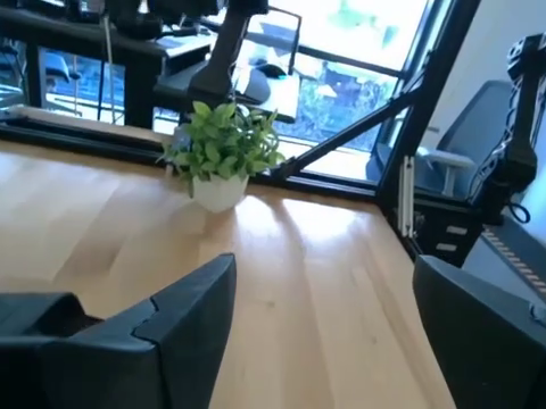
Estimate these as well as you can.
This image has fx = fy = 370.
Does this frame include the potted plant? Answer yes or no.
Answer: yes
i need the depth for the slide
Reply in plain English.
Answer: I can't spot any slide.
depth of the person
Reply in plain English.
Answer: I can't see the person here.
